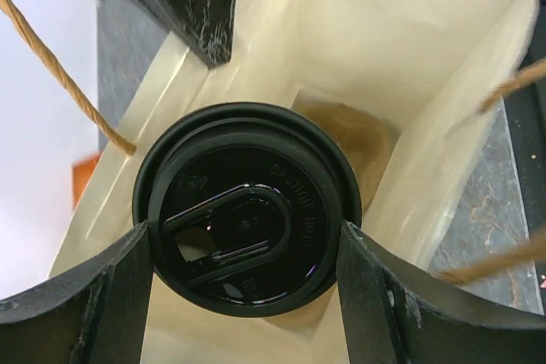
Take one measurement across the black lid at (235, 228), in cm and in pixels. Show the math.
Physical size ≈ 7.9 cm
Edge pixels: (201, 306), (288, 109)
Apparent size = √((288 − 201)² + (306 − 109)²) = 215 px
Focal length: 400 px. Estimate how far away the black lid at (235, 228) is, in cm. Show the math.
Distance = focal length × physical size / apparent size = 400 × 7.9 / 215 = 14.7 cm
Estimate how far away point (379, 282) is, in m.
0.093
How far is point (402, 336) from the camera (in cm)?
8.0
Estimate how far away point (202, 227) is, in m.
0.144
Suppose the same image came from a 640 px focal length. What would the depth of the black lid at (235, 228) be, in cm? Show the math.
Distance = focal length × physical size / apparent size = 640 × 7.9 / 215 = 23.5 cm
